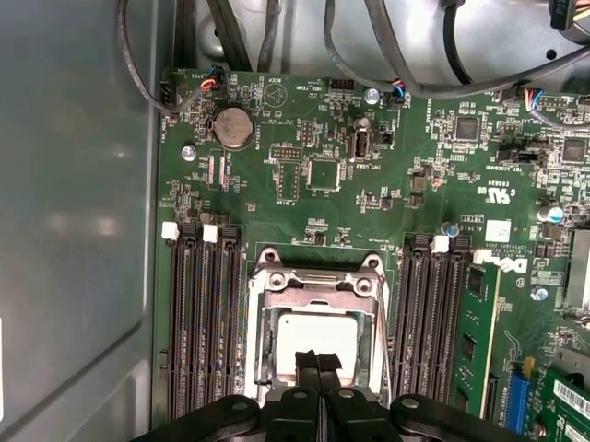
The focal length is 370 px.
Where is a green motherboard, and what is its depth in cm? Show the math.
Location: (326, 174)
Edge pixels: (157, 248), (569, 260)
Apparent span = sqrt((569 - 157)^2 + (260 - 248)^2) = 412 px
True span ≈ 22.5 cm
Distance = focal length * true span / apparent span = 370 * 22.5 / 412 = 20.2 cm
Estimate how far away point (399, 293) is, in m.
0.198
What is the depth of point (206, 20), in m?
0.202
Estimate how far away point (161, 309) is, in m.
0.200
